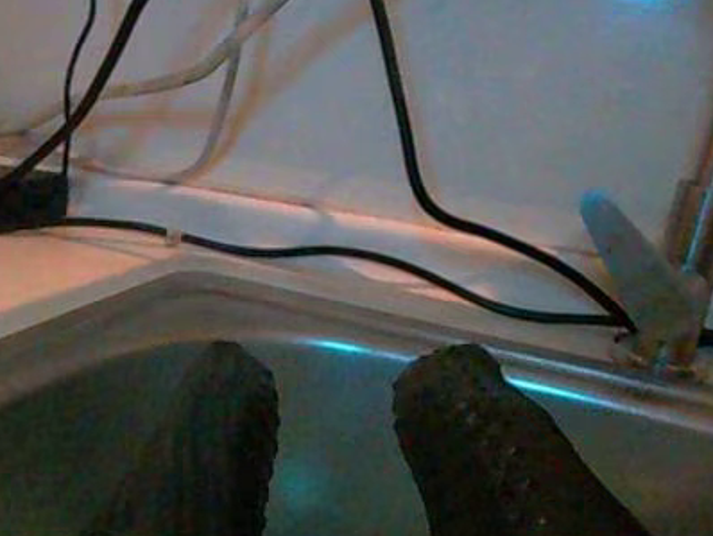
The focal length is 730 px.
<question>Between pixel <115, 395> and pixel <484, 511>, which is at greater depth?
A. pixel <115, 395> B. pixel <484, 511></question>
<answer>A</answer>
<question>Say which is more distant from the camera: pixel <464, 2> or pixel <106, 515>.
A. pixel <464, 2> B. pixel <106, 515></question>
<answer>A</answer>
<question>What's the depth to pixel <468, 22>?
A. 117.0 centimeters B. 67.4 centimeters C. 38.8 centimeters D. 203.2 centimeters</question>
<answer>C</answer>
